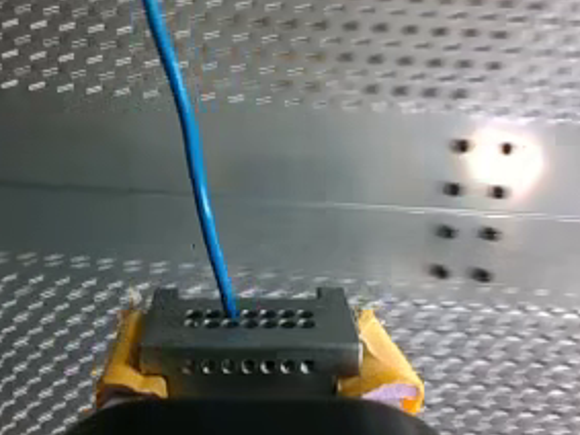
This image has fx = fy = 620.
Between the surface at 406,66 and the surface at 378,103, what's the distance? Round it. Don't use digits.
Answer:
Three centimetres.
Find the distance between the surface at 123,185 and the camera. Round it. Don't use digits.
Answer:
Forty-four centimetres.
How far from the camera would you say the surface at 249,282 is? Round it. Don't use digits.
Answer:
Forty-six centimetres.
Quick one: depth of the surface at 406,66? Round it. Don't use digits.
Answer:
Forty-three centimetres.
